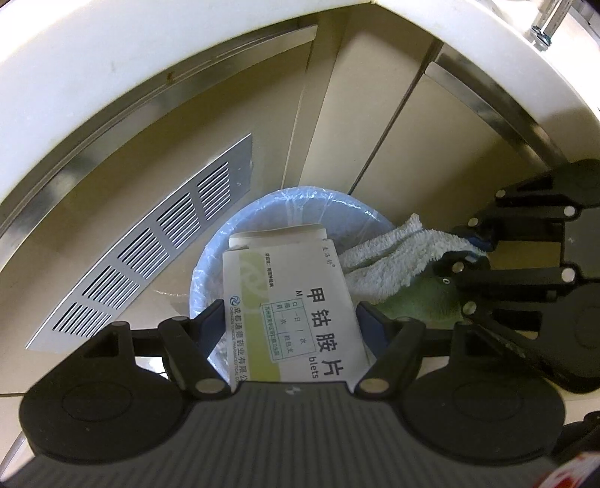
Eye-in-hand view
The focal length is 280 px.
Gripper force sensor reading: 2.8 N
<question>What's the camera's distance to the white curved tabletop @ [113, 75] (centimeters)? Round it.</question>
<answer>Roughly 6 cm from the viewpoint.</answer>
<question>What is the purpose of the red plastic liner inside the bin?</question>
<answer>The liner inside the bin is blue rather than red.</answer>
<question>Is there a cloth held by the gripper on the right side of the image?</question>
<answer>Yes, a light-coloured cloth is held by the gripper on the right.</answer>
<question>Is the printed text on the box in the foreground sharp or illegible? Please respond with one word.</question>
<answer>Sharp</answer>
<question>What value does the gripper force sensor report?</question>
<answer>2.8 N</answer>
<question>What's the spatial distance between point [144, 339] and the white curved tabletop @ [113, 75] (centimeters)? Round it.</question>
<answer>About 9 cm, straight-line.</answer>
